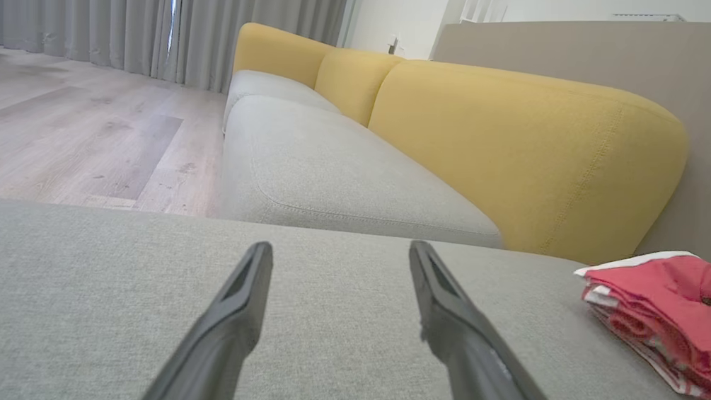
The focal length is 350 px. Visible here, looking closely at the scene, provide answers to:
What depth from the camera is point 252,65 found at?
259.9 cm

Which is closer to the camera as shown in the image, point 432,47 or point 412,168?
point 412,168

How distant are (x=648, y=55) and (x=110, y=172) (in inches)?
64.85

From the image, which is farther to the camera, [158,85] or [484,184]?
[158,85]

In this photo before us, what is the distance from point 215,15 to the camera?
10.164ft

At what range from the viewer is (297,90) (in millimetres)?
1960

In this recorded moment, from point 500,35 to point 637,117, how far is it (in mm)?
880

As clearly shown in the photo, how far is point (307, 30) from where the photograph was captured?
3378mm

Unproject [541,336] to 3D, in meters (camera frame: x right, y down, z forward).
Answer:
(0.168, 0.124, 0.310)

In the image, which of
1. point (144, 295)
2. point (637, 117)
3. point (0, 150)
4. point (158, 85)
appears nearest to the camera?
point (144, 295)

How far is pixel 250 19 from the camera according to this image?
3.19 metres

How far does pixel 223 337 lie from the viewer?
6.8cm

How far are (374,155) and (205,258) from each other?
26.34 inches

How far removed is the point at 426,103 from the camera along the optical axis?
1.24 metres

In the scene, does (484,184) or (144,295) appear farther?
(484,184)

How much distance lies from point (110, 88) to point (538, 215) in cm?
267.9

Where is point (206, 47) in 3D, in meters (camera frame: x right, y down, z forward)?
(-1.360, -1.400, 3.170)

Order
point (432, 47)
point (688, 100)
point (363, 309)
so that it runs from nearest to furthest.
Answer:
point (363, 309), point (688, 100), point (432, 47)

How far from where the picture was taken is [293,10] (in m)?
3.28

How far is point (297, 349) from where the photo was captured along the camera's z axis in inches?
8.39

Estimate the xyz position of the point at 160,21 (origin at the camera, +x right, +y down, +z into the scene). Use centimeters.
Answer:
(-169.1, -155.4, 298.1)

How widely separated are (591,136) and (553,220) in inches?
6.93

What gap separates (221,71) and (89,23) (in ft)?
3.65
